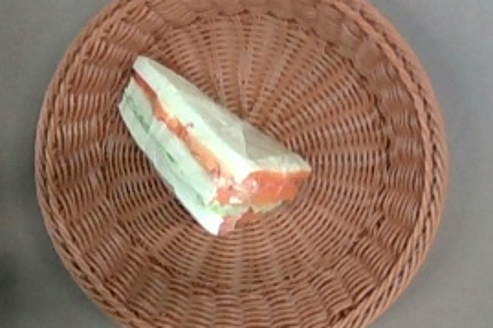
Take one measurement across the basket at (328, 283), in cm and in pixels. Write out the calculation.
Real span ≈ 29.1 cm
Edges: (35, 162), (446, 162)
Span in the image = 446 - 35 = 411 px
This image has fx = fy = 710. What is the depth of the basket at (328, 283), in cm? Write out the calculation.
Distance from the camera = focal length · real span / span in the image = 710 · 29.1 / 411 = 50.3 cm
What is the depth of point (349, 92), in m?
0.54
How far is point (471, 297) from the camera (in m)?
0.56
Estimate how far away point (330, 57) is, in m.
0.53
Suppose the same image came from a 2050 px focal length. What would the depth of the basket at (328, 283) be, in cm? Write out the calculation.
Distance from the camera = focal length · real span / span in the image = 2050 · 29.1 / 411 = 145.1 cm
